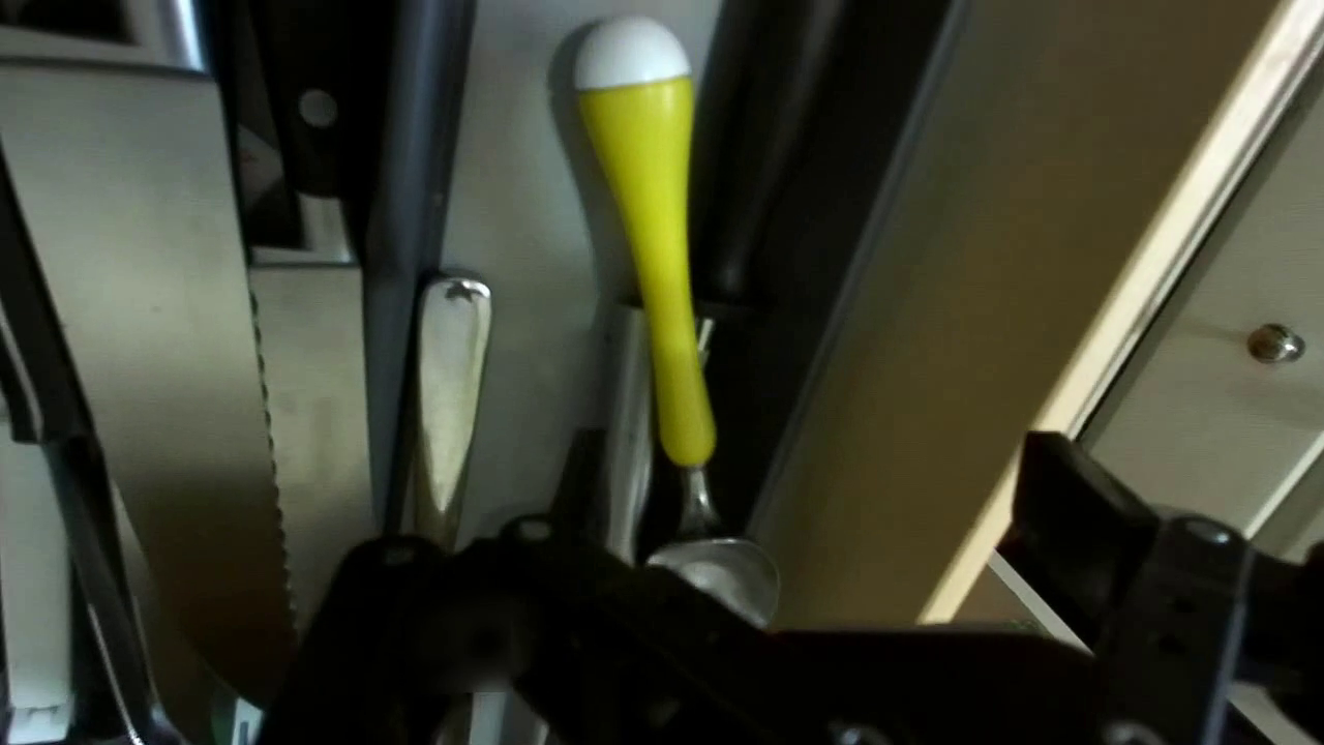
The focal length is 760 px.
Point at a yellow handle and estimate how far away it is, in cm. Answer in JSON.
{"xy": [636, 115], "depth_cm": 17.3}
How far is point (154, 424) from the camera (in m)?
0.179
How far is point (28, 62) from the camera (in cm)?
13.4
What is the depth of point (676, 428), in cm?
20.7
